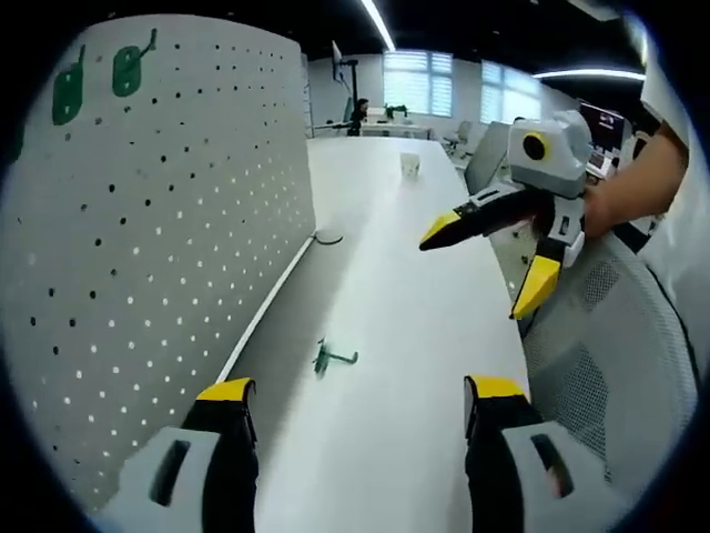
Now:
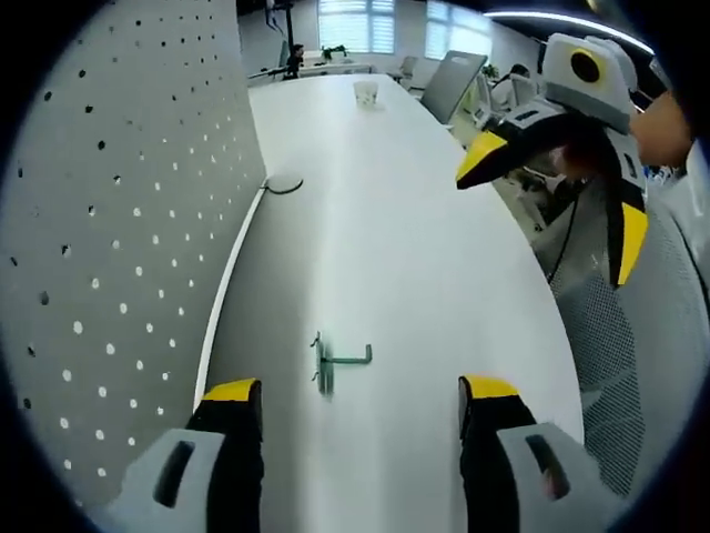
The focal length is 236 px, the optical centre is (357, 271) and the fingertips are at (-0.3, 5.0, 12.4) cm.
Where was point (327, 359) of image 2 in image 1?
[326, 353]
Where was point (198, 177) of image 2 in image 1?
[254, 215]
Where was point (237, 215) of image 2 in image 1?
[285, 256]
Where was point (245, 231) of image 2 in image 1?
[290, 270]
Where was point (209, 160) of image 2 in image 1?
[264, 204]
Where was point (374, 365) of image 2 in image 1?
[358, 365]
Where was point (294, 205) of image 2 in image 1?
[332, 255]
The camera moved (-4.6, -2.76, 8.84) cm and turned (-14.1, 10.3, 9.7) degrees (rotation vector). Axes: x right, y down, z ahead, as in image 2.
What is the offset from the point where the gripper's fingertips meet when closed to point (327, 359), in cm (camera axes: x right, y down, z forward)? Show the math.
In image 1: (326, 353)
Lens distortion: small
Without the rotation = (326, 353) rotated by (14.1, -10.3, -9.7) degrees = (294, 301)
Disparity in y = 301 − 359 = -58 px
Pixels from centre = 301 − 271 = 30 px
Depth = (focal length × move down − pixels from centre × move ahead) ÷ disparity = (236 × (-2.76) − 30 × 8.84) ÷ (-58) = (-651.36 − 265.2) ÷ (-58) = -916.56 ÷ (-58) = 15.8 cm
Right of the camera ≈ -2.1 cm
Down from the camera ≈ 6.3 cm
Offset = (right, down, depth) − fingertips = (-2.1, 6.3, 15.8) − (-0.3, 5.0, 12.4) = (-1.8, 1.3, 3.4) cm
If I closed now, would that point be between the fingertips? no
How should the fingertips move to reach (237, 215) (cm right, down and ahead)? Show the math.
In image 1: (285, 256)
Lens distortion: too large to triangulate
Depth by eye ≈ 23.6 cm
Right of the camera ≈ -13.5 cm
Down from the camera ≈ -6.2 cm
Offset = (right, down, depth) − fingertips = (-13.5, -6.2, 23.6) − (-0.3, 5.0, 12.4) = (-13.2, -11.2, 11.2) cm
If I closed now, would that point be between the fingertips? no
